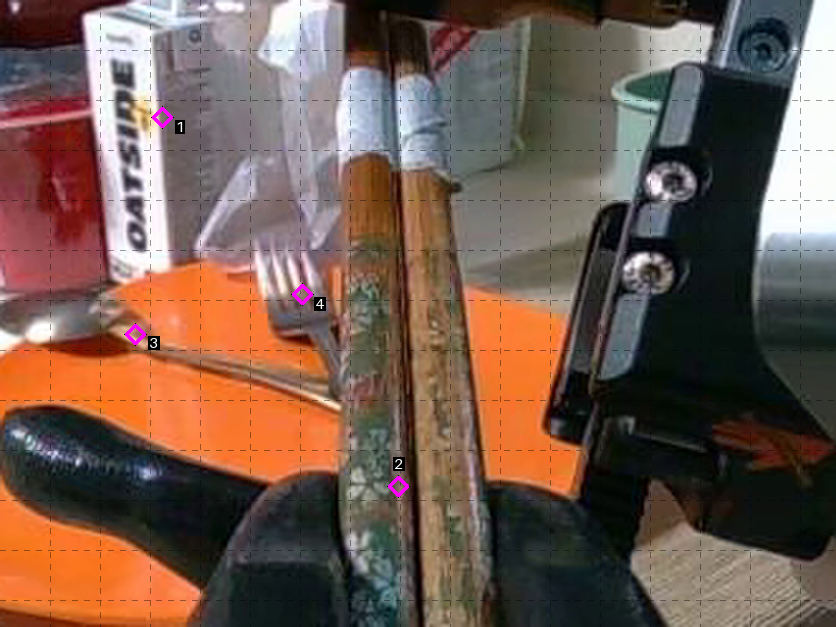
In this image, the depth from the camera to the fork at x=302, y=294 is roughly 42 centimeters.
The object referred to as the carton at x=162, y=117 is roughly 11 centimeters long.
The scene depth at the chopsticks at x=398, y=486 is 8 centimeters.
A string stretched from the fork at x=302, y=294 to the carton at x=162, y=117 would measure 9 centimeters.
